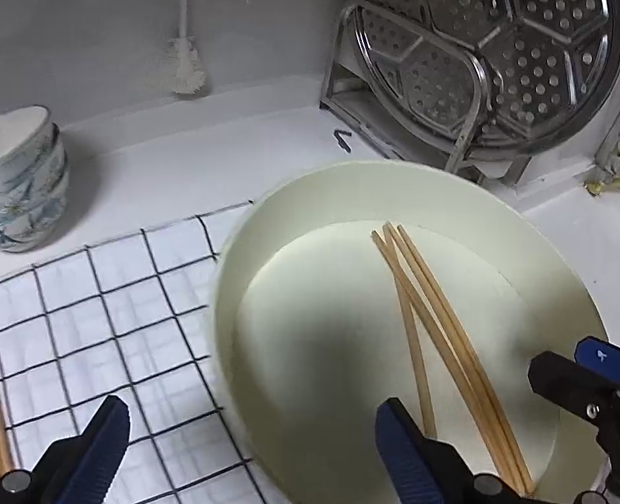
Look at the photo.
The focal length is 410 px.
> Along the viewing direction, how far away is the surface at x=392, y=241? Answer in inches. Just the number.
13.2
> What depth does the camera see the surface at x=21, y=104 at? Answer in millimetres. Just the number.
307
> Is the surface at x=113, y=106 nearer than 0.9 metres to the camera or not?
Yes
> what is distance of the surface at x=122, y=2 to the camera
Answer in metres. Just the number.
0.303
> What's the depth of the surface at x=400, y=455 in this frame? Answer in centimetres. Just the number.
9.5
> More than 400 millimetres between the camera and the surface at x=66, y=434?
No
